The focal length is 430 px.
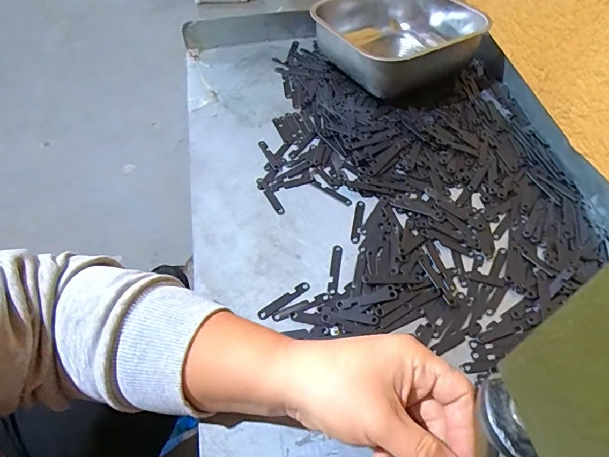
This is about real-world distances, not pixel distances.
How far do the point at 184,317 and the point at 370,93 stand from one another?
0.35 metres

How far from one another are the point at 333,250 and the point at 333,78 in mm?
263

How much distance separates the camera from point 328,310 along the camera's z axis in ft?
1.18

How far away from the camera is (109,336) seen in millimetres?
281

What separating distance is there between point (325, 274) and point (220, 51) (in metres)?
0.39

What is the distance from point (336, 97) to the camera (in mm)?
526

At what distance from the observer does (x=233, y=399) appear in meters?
0.27

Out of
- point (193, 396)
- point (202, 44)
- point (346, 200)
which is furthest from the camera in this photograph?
point (202, 44)

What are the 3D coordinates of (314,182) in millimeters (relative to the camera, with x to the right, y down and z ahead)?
(10, -48, 449)

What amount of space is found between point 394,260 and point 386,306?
0.05 m

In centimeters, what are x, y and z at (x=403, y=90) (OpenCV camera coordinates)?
(11.6, -16.2, 49.9)

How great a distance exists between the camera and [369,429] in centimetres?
23.3

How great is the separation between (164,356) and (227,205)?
0.632 feet

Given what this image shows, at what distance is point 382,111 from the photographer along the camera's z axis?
502mm

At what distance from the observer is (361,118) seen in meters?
0.50

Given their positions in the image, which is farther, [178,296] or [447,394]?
[178,296]

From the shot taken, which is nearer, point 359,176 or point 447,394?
point 447,394

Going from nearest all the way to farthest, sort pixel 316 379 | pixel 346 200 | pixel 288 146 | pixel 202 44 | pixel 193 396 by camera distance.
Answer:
pixel 316 379
pixel 193 396
pixel 346 200
pixel 288 146
pixel 202 44

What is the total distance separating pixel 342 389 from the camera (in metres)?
0.24

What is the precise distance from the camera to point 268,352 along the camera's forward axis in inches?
10.49

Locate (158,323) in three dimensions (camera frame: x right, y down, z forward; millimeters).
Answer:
(-97, 63, 283)

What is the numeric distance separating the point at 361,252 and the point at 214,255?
0.14m
